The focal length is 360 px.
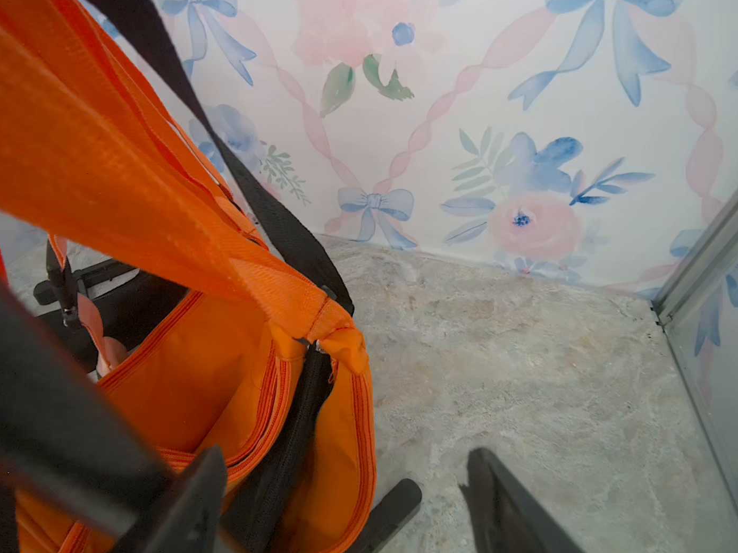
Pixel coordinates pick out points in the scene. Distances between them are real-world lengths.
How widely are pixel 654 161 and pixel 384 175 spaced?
0.387m

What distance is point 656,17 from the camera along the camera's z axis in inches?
16.50

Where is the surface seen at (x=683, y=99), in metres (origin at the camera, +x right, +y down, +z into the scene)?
(0.391, -0.207, 0.461)

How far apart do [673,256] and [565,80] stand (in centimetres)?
32.5

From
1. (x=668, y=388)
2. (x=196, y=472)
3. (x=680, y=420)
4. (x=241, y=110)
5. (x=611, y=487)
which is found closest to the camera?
(x=196, y=472)

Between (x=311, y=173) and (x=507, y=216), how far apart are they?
35.5 cm

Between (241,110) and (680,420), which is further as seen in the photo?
(241,110)

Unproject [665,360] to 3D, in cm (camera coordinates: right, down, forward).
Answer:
(42.0, 11.1, 53.5)

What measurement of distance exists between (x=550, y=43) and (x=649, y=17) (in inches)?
3.94

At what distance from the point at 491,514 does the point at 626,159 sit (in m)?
0.585

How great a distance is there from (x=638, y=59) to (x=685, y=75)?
0.056 metres

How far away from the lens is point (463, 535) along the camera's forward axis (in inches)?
15.03

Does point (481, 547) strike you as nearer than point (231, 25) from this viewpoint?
Yes

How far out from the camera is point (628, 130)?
49.5cm

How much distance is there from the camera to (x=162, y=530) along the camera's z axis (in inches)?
2.58

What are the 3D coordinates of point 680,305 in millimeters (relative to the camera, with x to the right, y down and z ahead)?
(493, 42, 597)

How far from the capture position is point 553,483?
16.55 inches

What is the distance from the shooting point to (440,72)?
503 millimetres

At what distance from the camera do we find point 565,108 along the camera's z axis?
0.496 m

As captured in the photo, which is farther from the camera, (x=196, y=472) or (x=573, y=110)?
(x=573, y=110)

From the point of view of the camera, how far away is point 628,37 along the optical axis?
0.435 m

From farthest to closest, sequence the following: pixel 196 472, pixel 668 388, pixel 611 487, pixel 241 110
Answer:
pixel 241 110, pixel 668 388, pixel 611 487, pixel 196 472

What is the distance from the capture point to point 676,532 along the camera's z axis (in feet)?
1.300
